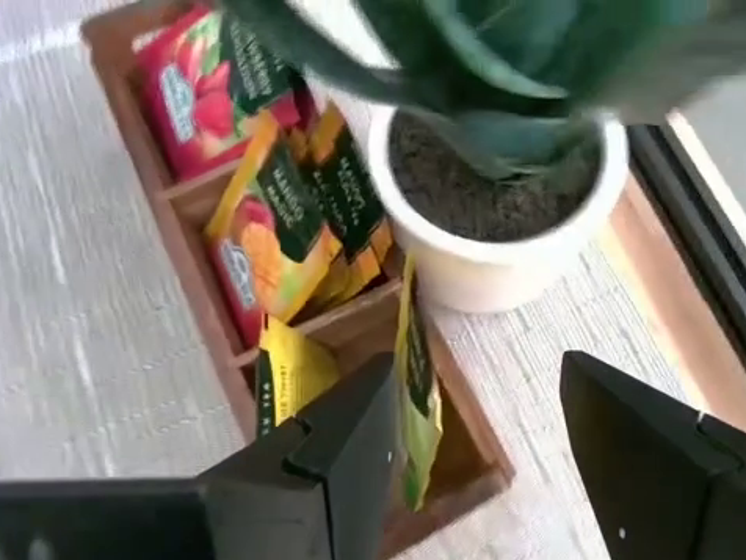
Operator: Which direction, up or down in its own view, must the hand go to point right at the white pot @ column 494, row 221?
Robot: up
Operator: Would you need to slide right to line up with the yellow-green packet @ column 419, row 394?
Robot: No
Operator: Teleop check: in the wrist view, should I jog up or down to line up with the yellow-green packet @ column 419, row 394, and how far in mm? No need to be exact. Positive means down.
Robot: +27
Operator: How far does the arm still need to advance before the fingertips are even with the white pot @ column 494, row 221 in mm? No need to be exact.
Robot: 78
